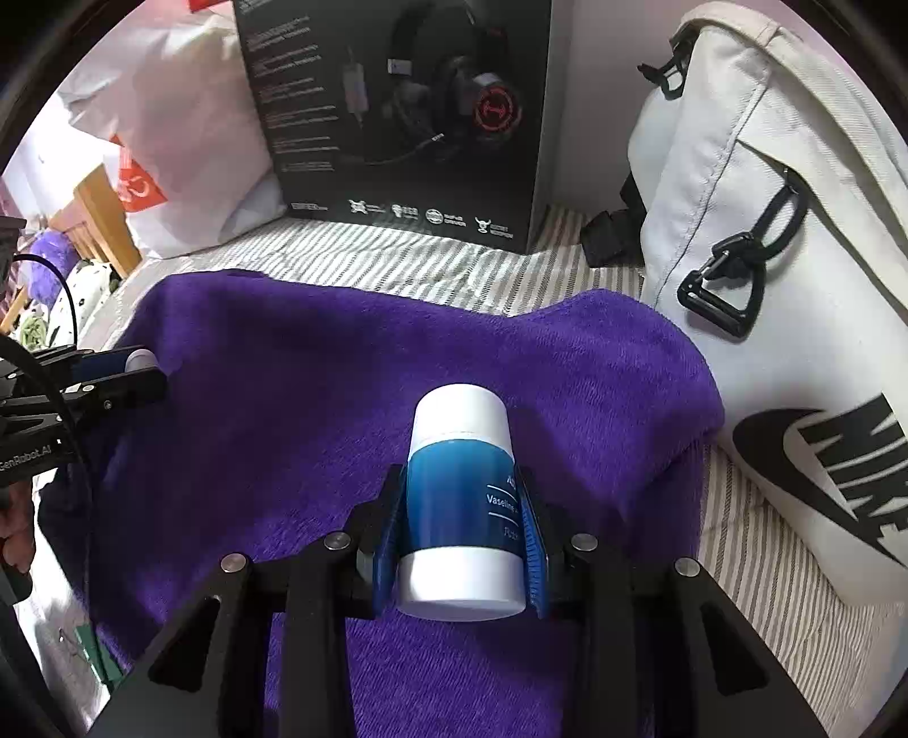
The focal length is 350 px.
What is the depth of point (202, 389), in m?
0.16
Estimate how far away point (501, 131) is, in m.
0.15
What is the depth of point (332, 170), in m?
0.20
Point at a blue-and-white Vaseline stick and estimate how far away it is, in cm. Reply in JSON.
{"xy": [461, 567], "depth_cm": 7.6}
